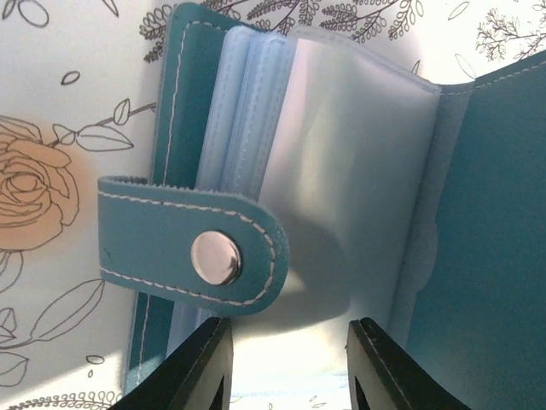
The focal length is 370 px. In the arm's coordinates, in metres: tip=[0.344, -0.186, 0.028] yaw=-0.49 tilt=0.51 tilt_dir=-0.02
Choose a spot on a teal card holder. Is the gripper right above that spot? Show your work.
Teal card holder: pixel (523, 252)
Going straight down, the gripper lands at: (281, 326)
Error right in the image: about 0.035 m
Error up in the image: about 0.029 m
Image right, in the arm's axes = (cos(yaw), sin(yaw)) = (cos(-0.49), sin(-0.49)) = (0.882, -0.471)
Image up, in the arm's axes = (-sin(yaw), cos(yaw)) = (0.471, 0.882)
Move = error right * image right + error up * image up = 0.035 * (0.882, -0.471) + 0.029 * (0.471, 0.882) = (0.045, 0.009) m
Goal = tip + move = (0.344, -0.186) + (0.045, 0.009) = (0.389, -0.177) m
Distance to move = sqrt(0.045^2 + 0.009^2) = 0.046 m
Lined up (within 0.02 m)? 0.046 >= 0.02, so no
